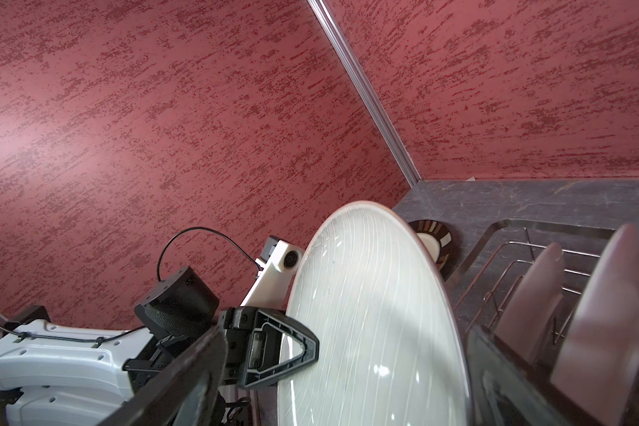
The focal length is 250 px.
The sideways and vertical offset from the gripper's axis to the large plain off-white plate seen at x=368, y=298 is 20 mm right and 56 mm down.
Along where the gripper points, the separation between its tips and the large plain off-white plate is 71 mm.
